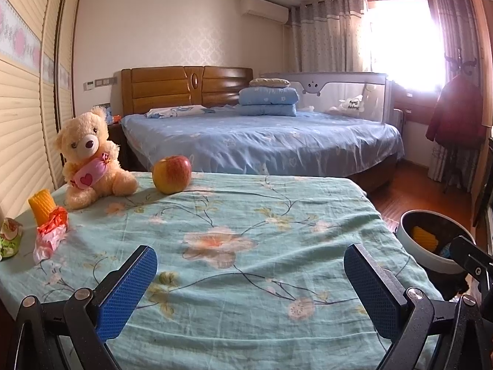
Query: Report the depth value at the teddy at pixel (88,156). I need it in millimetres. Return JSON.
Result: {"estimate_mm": 395}
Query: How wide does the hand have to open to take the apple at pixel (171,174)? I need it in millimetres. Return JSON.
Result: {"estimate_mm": 91}
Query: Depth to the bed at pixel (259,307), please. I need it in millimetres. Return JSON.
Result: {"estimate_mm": 216}
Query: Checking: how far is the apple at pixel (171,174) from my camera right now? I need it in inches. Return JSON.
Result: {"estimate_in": 18.3}
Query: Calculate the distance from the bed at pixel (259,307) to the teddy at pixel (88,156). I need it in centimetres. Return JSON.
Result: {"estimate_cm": 43.7}
